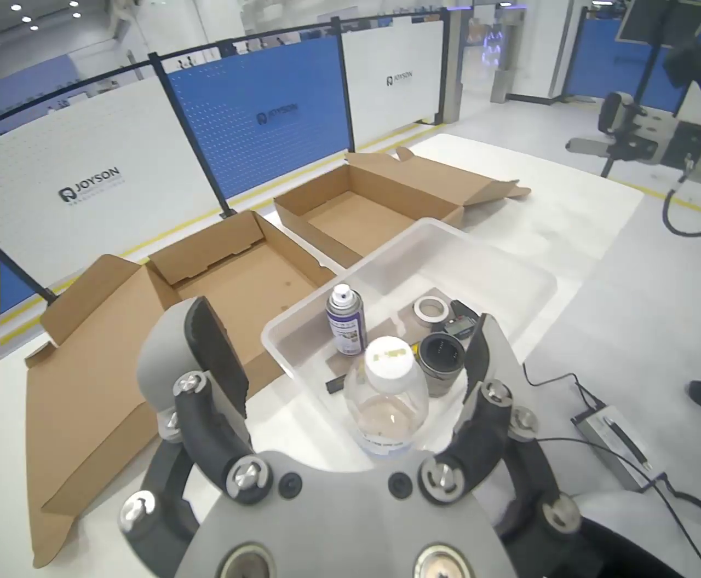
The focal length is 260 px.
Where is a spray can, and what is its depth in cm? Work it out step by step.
Pixel: (345, 321)
Endpoints: (328, 321), (364, 318)
Size in pixels = √((364 - 328)² + (321 - 318)²) = 36 px
True size ≈ 4.2 cm
Depth = focal length × true size / size in pixels = 260 × 4.2 / 36 = 30.3 cm
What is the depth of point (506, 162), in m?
0.693
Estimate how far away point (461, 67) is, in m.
2.749
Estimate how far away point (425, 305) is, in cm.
40.1
